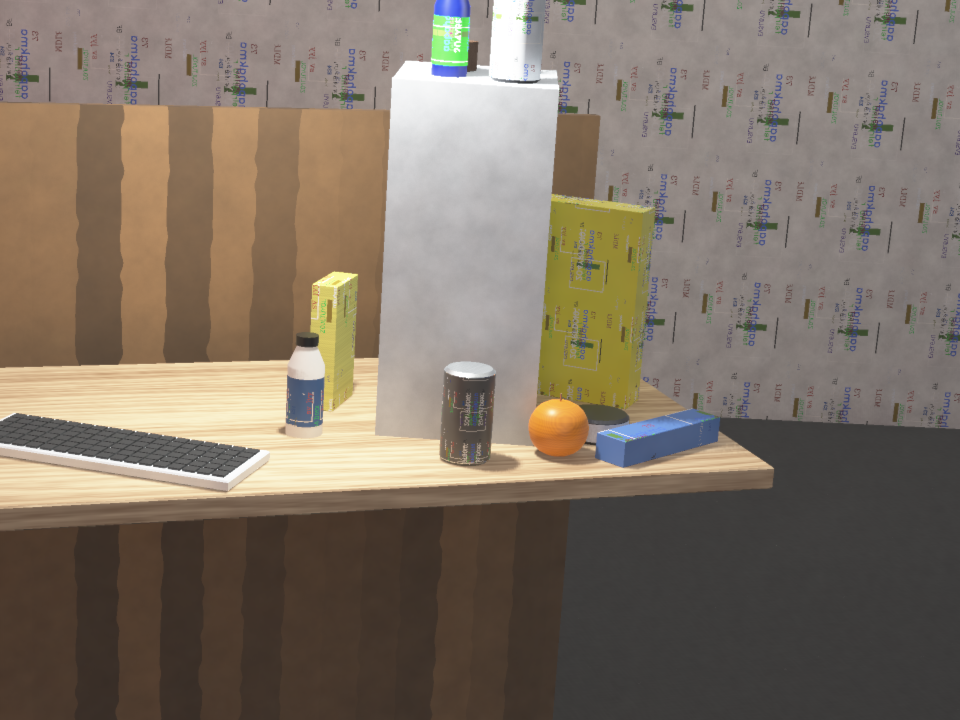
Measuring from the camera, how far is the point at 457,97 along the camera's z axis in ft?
7.280

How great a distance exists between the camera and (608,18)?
4800 millimetres

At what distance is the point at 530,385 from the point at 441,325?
0.142 meters

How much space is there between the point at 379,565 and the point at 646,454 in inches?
30.68

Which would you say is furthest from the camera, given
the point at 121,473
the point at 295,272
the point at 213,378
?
the point at 295,272

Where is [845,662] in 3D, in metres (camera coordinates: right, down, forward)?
(0.724, 0.599, 3.484)

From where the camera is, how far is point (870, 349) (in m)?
5.071

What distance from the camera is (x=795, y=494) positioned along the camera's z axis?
4.471 metres

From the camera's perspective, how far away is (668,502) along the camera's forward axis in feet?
14.272

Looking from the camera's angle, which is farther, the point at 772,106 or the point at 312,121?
the point at 772,106

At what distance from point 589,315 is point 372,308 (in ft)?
1.445

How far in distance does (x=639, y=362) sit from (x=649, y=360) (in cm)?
251.3

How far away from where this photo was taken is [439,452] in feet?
7.400

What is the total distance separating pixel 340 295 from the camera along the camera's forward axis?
2.399 meters

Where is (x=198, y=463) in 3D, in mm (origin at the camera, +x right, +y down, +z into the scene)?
(-340, 125, 2127)

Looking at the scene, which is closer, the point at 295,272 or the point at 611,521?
the point at 295,272

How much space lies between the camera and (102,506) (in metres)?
2.028

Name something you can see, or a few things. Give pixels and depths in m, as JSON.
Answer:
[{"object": "bottle", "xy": [305, 388], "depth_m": 2.287}]
